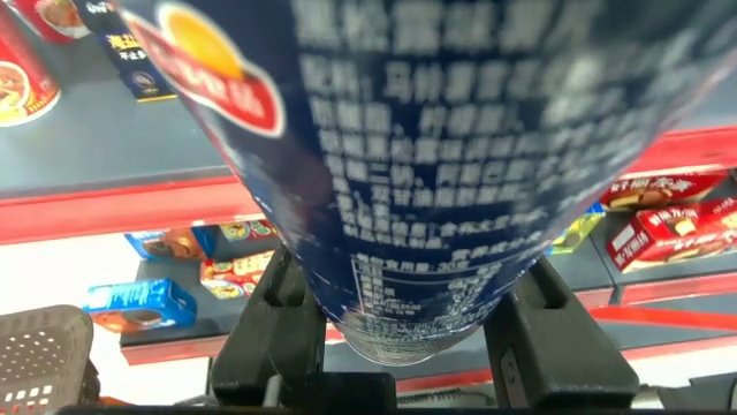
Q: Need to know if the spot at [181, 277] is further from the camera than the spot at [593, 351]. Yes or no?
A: Yes
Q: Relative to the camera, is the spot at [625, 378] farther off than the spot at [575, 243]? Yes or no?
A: No
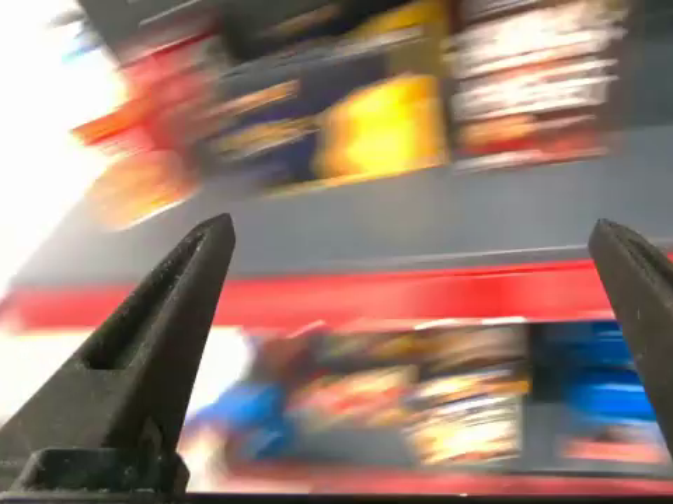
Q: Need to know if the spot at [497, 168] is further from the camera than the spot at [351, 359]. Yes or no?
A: No
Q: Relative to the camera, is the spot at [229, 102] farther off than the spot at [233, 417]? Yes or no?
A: No
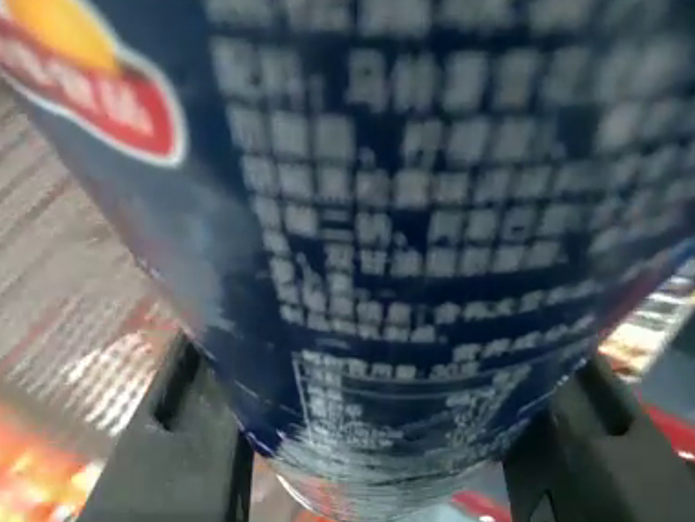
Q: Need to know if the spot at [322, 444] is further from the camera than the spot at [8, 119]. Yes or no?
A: No
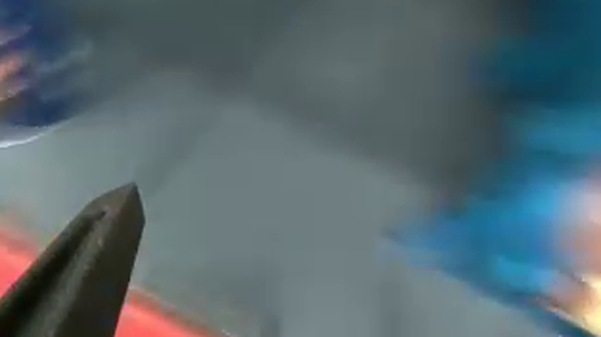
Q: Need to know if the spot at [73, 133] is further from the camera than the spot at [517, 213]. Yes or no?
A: Yes
